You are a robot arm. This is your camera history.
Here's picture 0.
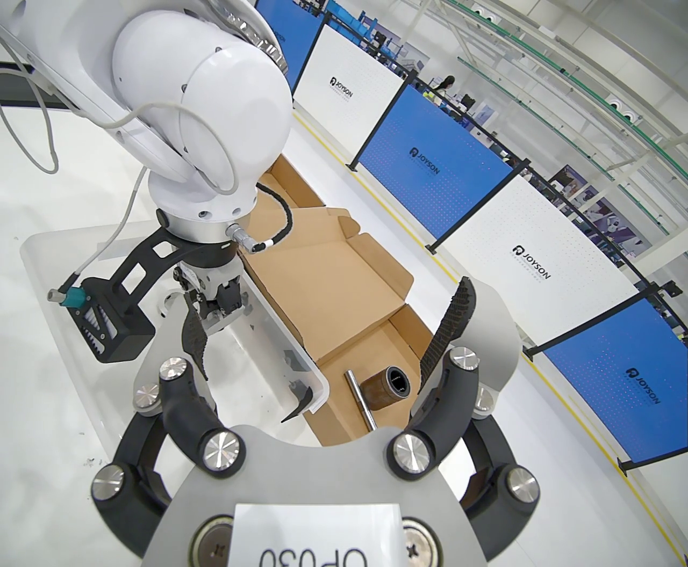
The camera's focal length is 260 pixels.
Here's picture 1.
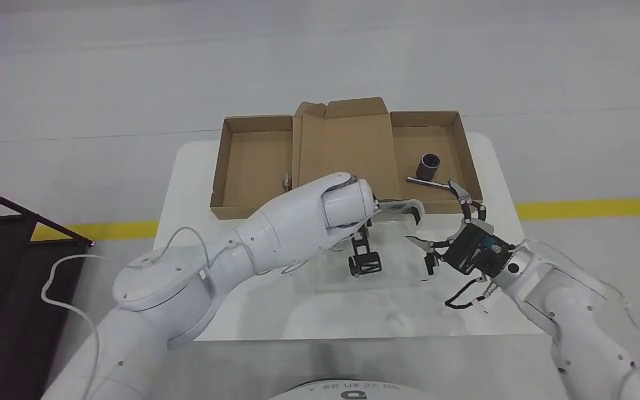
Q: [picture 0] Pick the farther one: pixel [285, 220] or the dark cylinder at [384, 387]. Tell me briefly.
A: The more distant is pixel [285, 220].
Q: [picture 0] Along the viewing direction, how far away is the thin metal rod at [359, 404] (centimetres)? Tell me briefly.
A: 41.2 cm, roughly.
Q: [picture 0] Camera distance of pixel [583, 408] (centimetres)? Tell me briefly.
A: Roughly 223.3 cm from the viewpoint.
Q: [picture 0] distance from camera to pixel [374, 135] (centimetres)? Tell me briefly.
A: About 287.3 cm.
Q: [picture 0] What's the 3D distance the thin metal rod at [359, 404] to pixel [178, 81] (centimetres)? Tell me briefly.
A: Approximately 43.3 cm.
